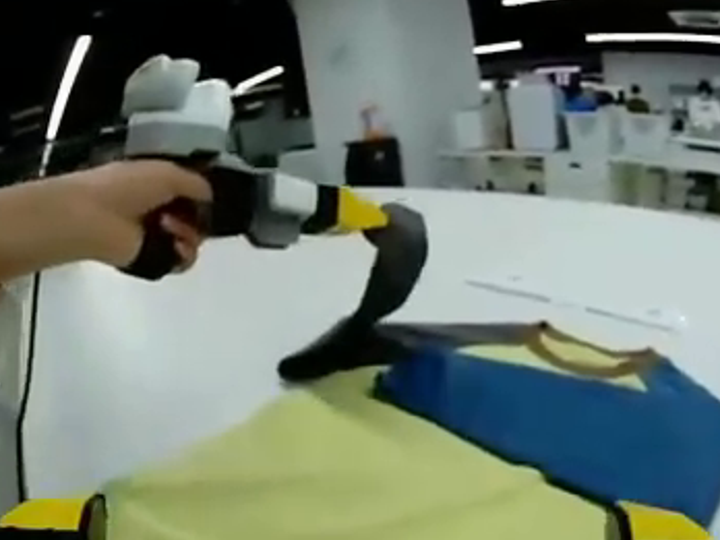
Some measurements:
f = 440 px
depth of pixel x=363, y=524
Report lengths in centimeters.
Answer:
23cm
Pixel x=363, y=524 is how far from pixel x=392, y=350, in centimeters?
Answer:
20cm
Please determine how far apart pixel x=412, y=125 and pixel x=92, y=270 are. Report lengths in centimeters.
Answer:
245cm
Which of pixel x=412, y=125 and pixel x=392, y=350 is the camera farther from?
Answer:
pixel x=412, y=125
